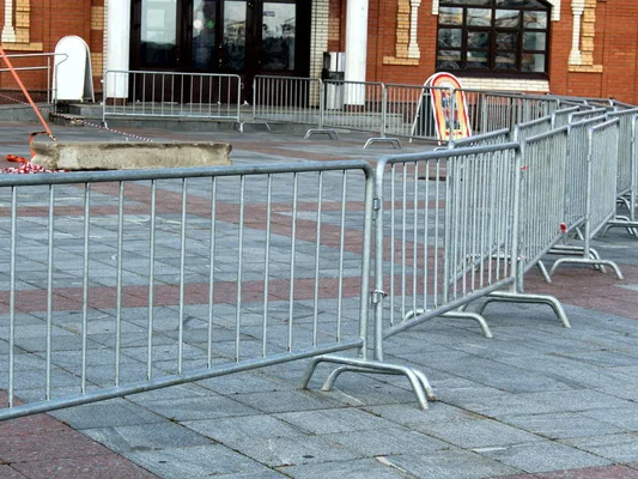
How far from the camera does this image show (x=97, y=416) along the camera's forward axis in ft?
19.0

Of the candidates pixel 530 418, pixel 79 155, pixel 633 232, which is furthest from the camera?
pixel 79 155

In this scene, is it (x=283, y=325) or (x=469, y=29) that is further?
(x=469, y=29)

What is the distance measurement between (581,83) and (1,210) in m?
29.1

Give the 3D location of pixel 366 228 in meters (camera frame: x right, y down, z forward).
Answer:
(0.23, -0.05, 6.37)

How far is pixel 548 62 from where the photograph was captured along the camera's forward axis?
1373 inches

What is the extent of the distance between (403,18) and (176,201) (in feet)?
90.0

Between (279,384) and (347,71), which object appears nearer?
(279,384)

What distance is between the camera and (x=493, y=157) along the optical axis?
26.1 feet

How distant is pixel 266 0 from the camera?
31.9 metres

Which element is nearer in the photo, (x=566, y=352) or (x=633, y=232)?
(x=566, y=352)

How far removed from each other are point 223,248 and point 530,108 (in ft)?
41.4

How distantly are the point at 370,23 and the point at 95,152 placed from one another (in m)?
17.9

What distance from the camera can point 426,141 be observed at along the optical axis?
83.3 ft

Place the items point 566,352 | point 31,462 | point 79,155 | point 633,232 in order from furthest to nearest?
point 79,155 > point 633,232 > point 566,352 > point 31,462

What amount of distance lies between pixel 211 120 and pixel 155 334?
1998 centimetres

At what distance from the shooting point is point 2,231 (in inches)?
387

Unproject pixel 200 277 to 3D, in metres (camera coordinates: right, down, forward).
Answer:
(-0.68, 0.22, 7.57)

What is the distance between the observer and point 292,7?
1266 inches

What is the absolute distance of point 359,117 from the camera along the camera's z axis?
1009 inches

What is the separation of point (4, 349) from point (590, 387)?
3.01 metres

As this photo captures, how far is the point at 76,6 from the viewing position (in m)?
30.3

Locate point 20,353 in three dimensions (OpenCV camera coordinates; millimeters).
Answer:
(-1533, 588, 6799)
